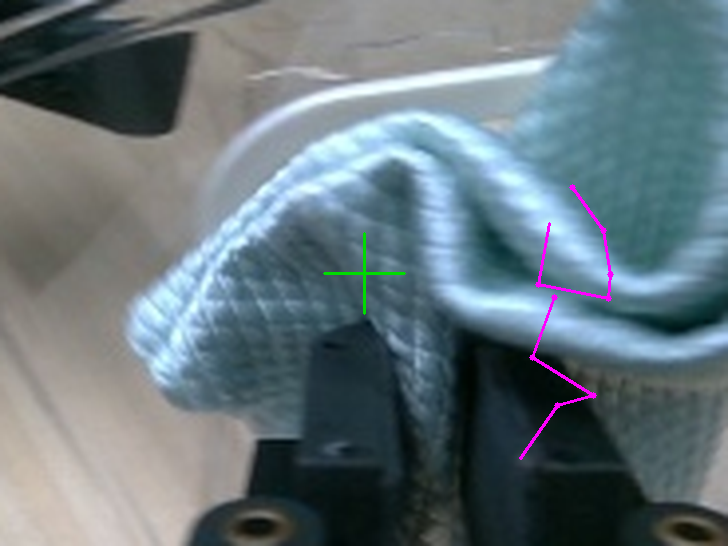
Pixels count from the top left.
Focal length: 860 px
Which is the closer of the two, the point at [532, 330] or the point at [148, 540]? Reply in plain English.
The point at [532, 330] sits closer.
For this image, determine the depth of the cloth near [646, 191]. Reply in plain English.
That's 8.6 cm.
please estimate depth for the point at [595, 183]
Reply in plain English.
I'd estimate 8.9 cm.
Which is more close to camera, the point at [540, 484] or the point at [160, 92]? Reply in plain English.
The point at [540, 484] is the nearer one.
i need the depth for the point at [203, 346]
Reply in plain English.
It's roughly 9.8 cm from the lens.
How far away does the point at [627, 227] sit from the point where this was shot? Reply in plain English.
The camera is 8.7 cm from the point at [627, 227].
